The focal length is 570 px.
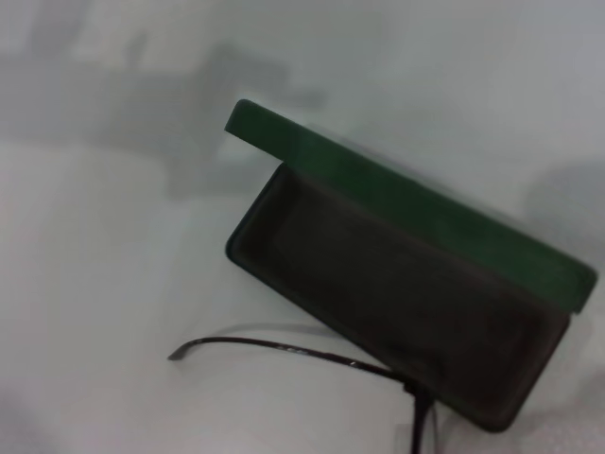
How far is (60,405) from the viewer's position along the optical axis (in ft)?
0.985

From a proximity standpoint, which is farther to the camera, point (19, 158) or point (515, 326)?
point (19, 158)

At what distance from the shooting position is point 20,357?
0.311 meters

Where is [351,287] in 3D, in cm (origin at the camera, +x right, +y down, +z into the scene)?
(2.0, 2.8, 27.2)

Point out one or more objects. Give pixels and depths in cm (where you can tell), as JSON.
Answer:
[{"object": "case", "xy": [406, 284], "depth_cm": 26.5}, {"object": "glasses", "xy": [293, 350]}]

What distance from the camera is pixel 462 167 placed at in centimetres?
28.2

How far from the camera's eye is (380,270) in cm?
27.0

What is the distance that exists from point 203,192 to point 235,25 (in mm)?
107

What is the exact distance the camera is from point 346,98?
31.0cm

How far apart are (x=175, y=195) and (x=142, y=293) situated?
0.057 meters

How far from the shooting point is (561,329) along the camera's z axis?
245 mm

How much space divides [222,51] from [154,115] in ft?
0.182

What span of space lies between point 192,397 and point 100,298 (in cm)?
7.5

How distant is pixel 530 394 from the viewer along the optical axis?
0.244 meters

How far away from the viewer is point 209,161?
12.59 inches

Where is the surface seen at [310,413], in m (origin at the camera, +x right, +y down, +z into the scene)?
(0.001, 0.086, 0.268)

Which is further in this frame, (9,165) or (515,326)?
(9,165)
